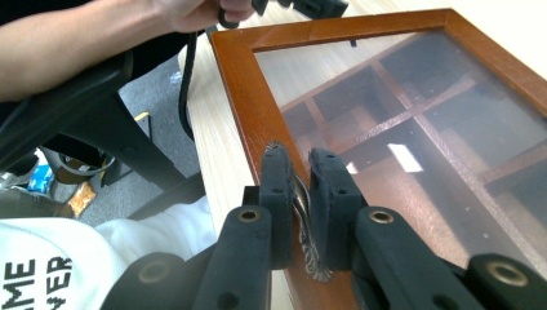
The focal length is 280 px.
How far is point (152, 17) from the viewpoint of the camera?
0.30m

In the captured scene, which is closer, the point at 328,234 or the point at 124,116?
the point at 328,234

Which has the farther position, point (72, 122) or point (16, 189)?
point (16, 189)

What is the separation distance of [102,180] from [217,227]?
1.39 metres

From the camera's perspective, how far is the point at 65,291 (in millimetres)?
290

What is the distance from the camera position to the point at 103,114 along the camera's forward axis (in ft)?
1.31

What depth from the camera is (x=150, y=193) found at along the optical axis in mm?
1276

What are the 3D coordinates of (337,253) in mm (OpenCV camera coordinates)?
(20, 30, 86)

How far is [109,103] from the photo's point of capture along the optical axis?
394mm

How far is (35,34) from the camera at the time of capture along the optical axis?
315 mm

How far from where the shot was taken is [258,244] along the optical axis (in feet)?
0.21

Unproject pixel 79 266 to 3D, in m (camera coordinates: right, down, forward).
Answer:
(-0.217, 0.126, 0.312)

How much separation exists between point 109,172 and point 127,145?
1.14 meters

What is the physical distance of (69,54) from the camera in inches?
12.73

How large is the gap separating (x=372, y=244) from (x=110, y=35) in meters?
0.35

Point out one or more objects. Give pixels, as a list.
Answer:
- small metal handle (303, 216)
- glass (419, 129)

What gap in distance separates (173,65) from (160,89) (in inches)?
7.14

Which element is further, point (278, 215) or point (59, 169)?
point (59, 169)
